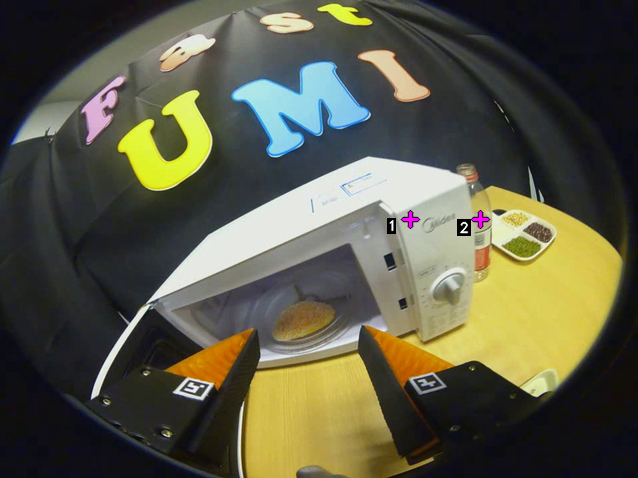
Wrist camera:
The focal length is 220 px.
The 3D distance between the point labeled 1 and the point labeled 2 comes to 19.2cm.
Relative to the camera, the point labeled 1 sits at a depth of 15.7cm.
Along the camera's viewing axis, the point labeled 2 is 24.8cm out.
